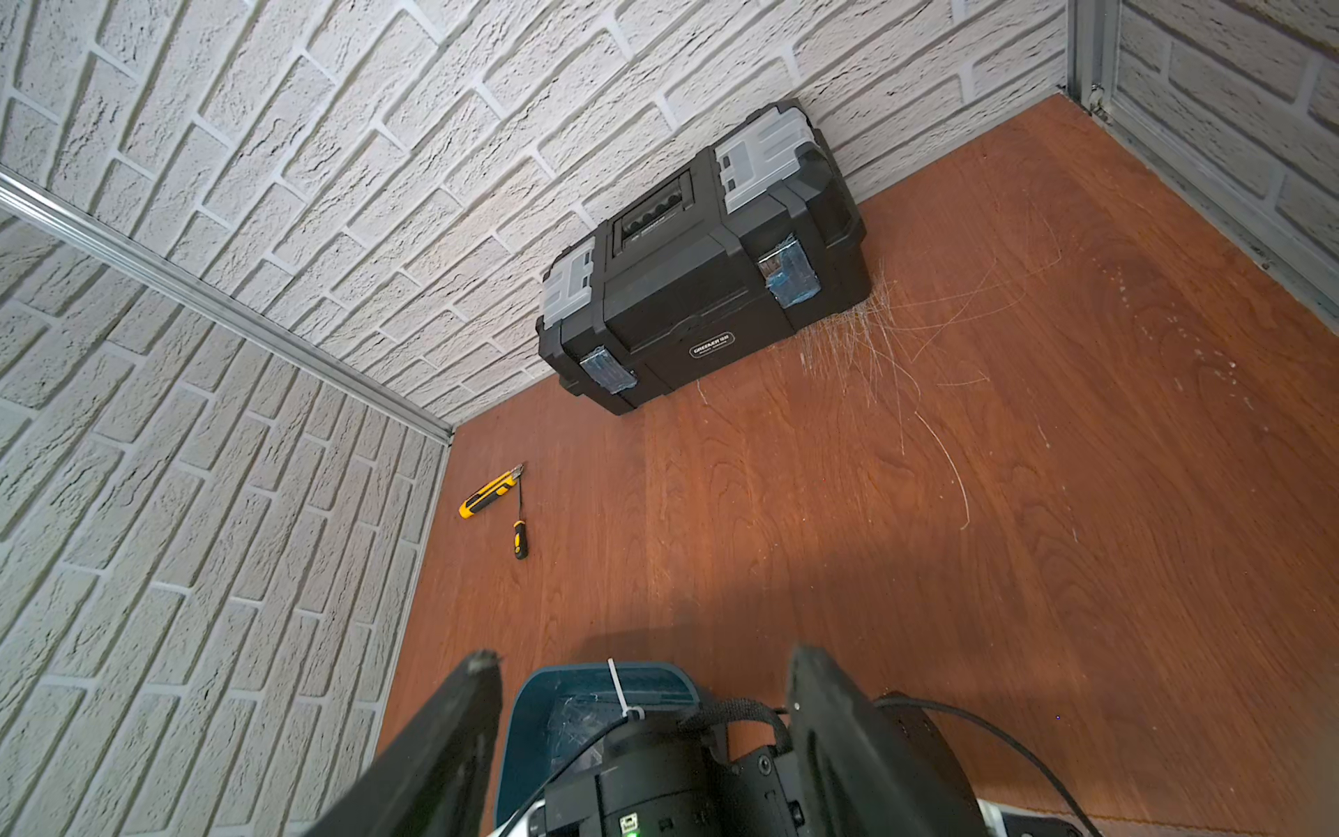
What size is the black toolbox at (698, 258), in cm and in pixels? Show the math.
Physical span ≈ 38.8 cm
Endpoints: (539, 334), (847, 188)
Span in the image = √((847 - 539)² + (334 - 188)²) = 341 px
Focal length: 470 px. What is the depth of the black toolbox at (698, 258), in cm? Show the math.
Distance = focal length · physical span / span in the image = 470 · 38.8 / 341 = 53.5 cm
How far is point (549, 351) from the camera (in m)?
0.59
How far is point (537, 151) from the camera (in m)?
0.62
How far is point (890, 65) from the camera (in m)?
0.55
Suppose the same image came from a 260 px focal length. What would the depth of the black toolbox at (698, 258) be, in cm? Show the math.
Distance = focal length · physical span / span in the image = 260 · 38.8 / 341 = 29.6 cm
